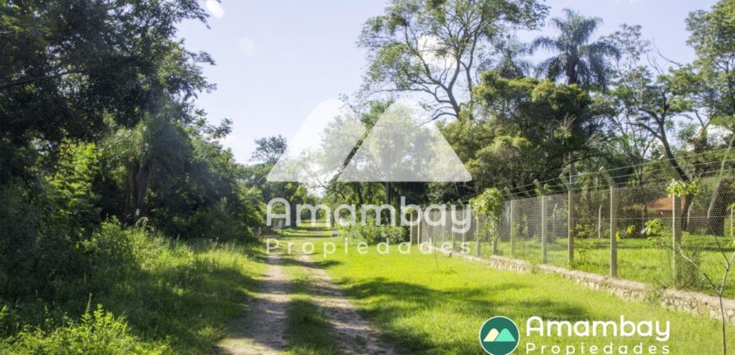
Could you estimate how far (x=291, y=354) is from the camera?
7.29m

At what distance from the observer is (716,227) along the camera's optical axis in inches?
324

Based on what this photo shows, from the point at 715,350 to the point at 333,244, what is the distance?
28.2 metres

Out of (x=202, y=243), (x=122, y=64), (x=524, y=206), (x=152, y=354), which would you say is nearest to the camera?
(x=152, y=354)

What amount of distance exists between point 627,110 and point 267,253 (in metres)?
23.8

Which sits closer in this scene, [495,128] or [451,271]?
[451,271]

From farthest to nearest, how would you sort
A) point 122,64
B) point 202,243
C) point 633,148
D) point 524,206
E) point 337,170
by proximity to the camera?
point 337,170 → point 633,148 → point 202,243 → point 524,206 → point 122,64

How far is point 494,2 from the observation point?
31266 millimetres

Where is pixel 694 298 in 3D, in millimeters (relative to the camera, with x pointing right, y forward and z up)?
(4596, 7965, -1706)

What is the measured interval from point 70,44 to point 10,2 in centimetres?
133

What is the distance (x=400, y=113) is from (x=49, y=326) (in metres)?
34.4

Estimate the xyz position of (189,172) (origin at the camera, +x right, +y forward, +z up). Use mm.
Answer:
(-9055, 28812, 280)

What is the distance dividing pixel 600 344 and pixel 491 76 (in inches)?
883

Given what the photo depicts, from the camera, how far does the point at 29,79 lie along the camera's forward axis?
1186 cm

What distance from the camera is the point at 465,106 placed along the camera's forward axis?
107 ft

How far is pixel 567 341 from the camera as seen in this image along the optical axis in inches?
287

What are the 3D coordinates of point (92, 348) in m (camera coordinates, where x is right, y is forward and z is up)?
(-2.85, 5.86, -1.77)

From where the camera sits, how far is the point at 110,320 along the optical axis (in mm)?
6785

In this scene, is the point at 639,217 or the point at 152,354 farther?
the point at 639,217

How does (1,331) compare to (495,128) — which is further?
(495,128)

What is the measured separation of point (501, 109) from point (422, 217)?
670cm

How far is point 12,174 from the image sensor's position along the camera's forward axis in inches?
418

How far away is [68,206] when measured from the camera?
38.1 feet
